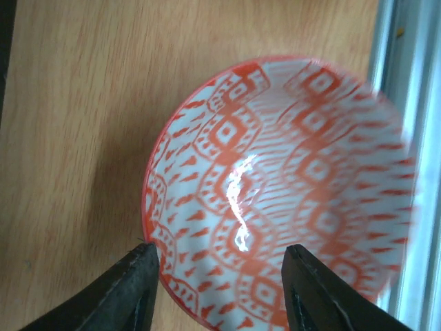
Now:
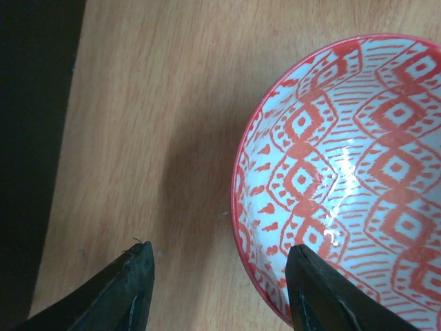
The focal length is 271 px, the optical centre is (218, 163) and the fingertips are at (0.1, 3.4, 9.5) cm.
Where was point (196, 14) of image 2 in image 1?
[137, 19]
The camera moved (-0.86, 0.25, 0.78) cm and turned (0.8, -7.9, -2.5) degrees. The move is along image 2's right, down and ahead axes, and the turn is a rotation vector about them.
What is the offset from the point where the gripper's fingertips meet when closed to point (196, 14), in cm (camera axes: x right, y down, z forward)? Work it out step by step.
Match in image 1: (137, 19)
Lens distortion: small, but the point shifts too little to triangulate reliably
Depth ≈ 14.6 cm
Right of the camera = (x - centre x) · depth / focal length = (196 - 218) · 14.6 / 271 = -1.2 cm
Down from the camera = (y - centre y) · depth / focal length = (14 - 163) · 14.6 / 271 = -8.0 cm
From the fingertips = (right, down, depth) - fingertips = (-1.2, -8.0, 14.6) - (0.1, 3.4, 9.5) = (-1.3, -11.4, 5.1) cm
Would the fingertips close on that exact spot? no
